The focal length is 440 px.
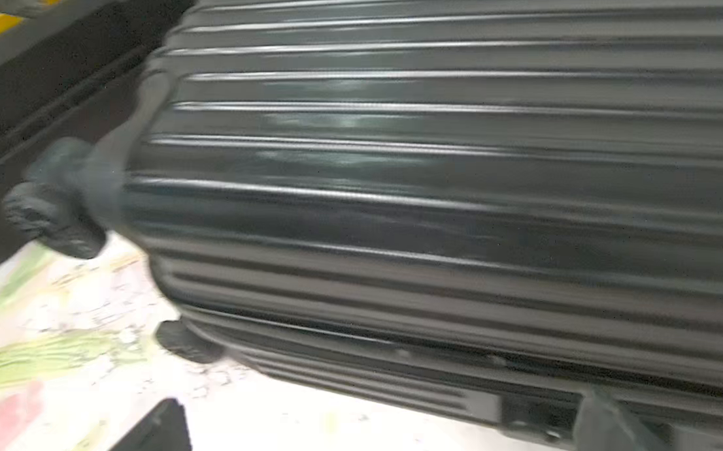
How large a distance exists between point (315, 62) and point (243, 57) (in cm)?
4.0

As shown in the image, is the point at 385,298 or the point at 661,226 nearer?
the point at 661,226

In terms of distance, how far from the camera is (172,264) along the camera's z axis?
204 mm

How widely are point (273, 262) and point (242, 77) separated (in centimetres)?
8.2

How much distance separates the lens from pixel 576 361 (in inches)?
6.79

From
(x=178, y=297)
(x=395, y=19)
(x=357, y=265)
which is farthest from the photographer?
(x=178, y=297)

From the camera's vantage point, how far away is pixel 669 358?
0.495ft

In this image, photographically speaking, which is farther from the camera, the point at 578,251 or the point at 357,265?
the point at 357,265

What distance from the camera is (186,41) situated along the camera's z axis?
0.750 ft

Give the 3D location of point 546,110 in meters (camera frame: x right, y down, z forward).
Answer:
(0.065, -0.038, 0.149)

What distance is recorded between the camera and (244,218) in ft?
0.546

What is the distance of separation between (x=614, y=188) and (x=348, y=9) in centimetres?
14.7

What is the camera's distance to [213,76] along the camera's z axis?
0.203 metres

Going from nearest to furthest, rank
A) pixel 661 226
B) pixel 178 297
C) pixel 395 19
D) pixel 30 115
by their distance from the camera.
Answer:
pixel 661 226, pixel 395 19, pixel 178 297, pixel 30 115

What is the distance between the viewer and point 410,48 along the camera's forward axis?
18.3 centimetres

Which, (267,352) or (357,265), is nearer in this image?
(357,265)

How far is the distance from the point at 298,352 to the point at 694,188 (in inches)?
7.02

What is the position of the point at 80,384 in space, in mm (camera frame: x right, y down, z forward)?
(-240, 124, 402)

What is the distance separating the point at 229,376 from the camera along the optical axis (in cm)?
37.5

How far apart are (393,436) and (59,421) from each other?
0.906 ft

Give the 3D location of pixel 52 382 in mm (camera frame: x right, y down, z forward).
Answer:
(-269, 124, 409)

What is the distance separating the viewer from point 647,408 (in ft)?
0.573

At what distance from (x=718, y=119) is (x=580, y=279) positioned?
0.065 m
